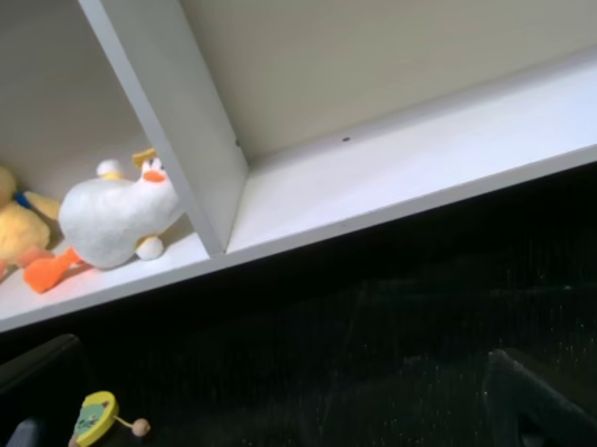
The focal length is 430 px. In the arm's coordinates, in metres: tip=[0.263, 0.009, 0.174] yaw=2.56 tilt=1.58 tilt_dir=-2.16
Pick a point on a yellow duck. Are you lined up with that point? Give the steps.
Yellow duck: pixel (9, 229)
Where the gripper would land if it went straight down: below the image
Offset right in the image ≈ -0.315 m
Offset up in the image ≈ 0.293 m
Image right, in the arm's axes = (cos(yaw), sin(yaw)) = (cos(2.56), sin(2.56)) = (-0.836, 0.549)
Image up, in the arm's axes = (-sin(yaw), cos(yaw)) = (-0.549, -0.836)
Move = offset right × image right + offset up × image up = -0.315 × (-0.836, 0.549) + 0.293 × (-0.549, -0.836) = (0.102, -0.418) m
New position = tip + move = (0.263, 0.009) + (0.102, -0.418) = (0.365, -0.409) m
Length of the move = √(0.102² + (-0.418)²) = 0.430 m
Lined up (within 0.02 m)? 0.430 ≥ 0.02, so no
